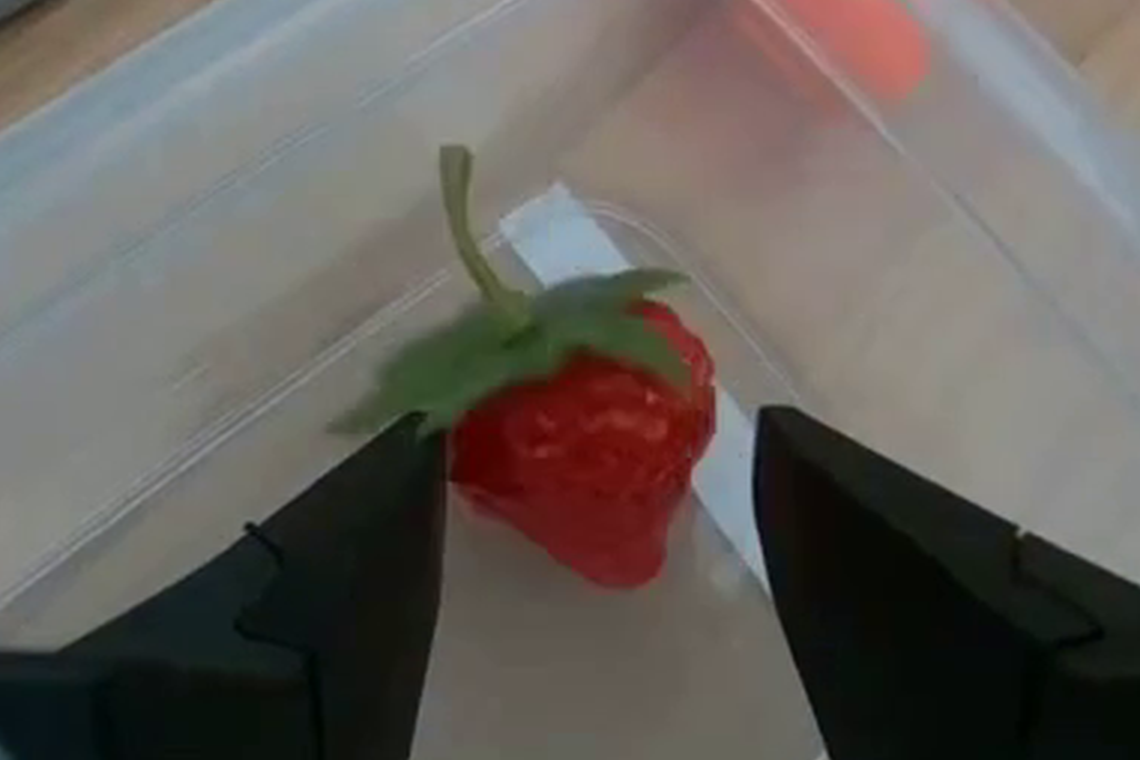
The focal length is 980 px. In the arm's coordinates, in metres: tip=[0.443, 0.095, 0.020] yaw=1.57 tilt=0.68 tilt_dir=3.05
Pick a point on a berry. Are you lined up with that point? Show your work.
Berry: at (572, 444)
Where the gripper would land if it went straight down: (601, 446)
Offset right in the picture ≈ -0.004 m
Offset up in the picture ≈ -0.001 m
Picture right, in the arm's axes = (cos(yaw), sin(yaw)) = (cos(1.57), sin(1.57)) = (0.001, 1.000)
Picture up, in the arm's axes = (-sin(yaw), cos(yaw)) = (-1.000, 0.001)
Move = offset right × picture right + offset up × picture up = -0.004 × (0.001, 1.000) + (-0.001) × (-1.000, 0.001) = (0.001, -0.004) m
Target = tip + move = (0.443, 0.095) + (0.001, -0.004) = (0.444, 0.091) m
Distance to move = √(0.001² + (-0.004)²) = 0.004 m
Lined up (within 0.02 m)? 0.004 < 0.02, so yes
